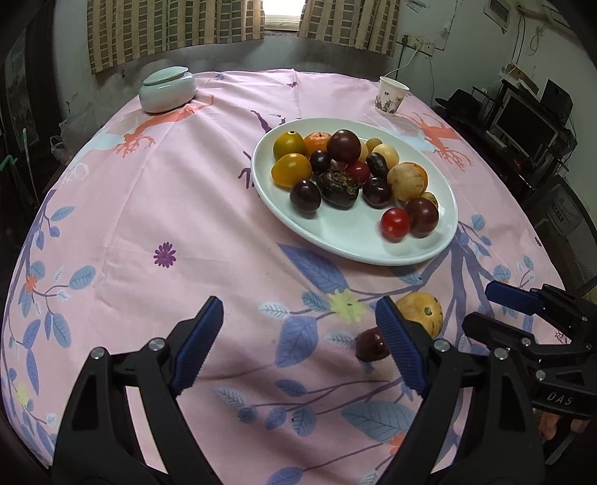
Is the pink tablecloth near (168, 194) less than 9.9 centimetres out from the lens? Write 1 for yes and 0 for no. 0
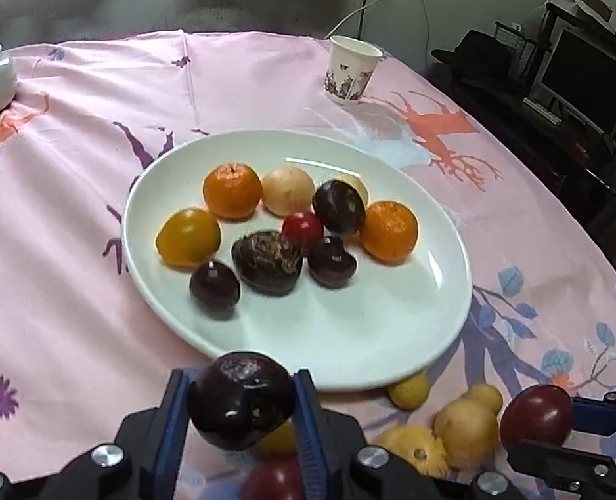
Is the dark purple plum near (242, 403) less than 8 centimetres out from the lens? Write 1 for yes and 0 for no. 0
